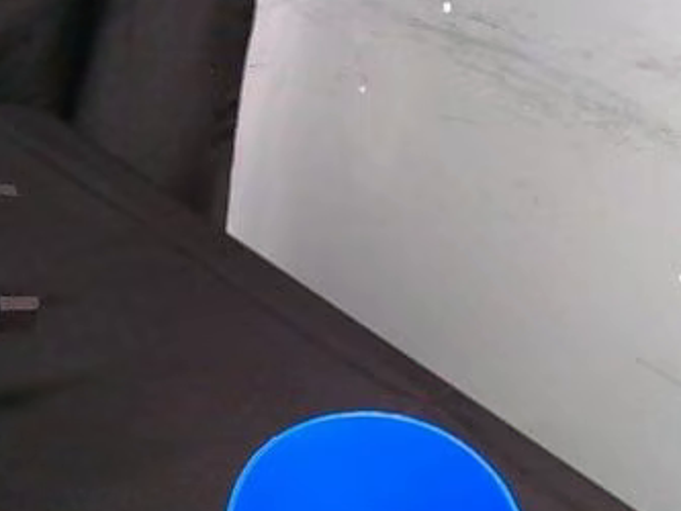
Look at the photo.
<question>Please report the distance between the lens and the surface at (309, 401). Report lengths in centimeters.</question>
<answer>50.8 cm or so.</answer>
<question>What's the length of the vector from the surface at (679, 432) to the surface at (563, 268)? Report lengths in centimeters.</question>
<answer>About 18.1 cm.</answer>
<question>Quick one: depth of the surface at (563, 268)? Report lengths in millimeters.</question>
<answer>771 mm from the camera.</answer>
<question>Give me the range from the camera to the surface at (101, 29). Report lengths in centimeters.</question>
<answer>I'd estimate 88.4 cm.</answer>
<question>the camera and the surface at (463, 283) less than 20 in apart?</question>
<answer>no</answer>
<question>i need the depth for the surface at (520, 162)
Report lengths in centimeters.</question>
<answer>That's 78.7 cm.</answer>
